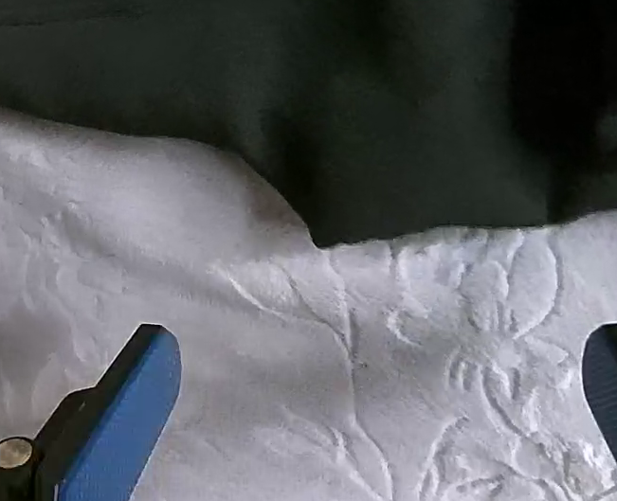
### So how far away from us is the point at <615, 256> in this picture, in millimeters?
That's 133 millimeters.

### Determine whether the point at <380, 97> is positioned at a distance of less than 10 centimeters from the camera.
no

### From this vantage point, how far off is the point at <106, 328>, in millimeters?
204 millimeters or so.

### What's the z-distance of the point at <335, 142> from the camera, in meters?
Depth: 0.140 meters.

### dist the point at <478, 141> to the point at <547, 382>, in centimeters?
About 6.7 centimeters.

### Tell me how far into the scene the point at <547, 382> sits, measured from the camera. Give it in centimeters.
The depth is 14.3 centimeters.

